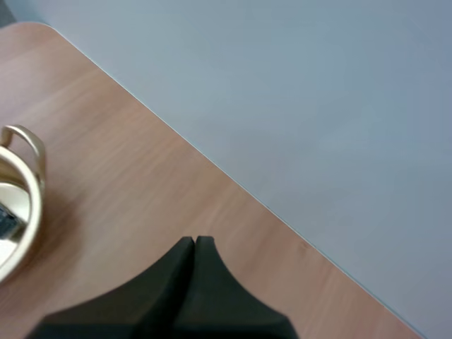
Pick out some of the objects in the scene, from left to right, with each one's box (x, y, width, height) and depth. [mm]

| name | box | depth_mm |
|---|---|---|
| gold metal pot | [0, 125, 45, 157] | 332 |
| small black object | [0, 203, 23, 37] | 309 |

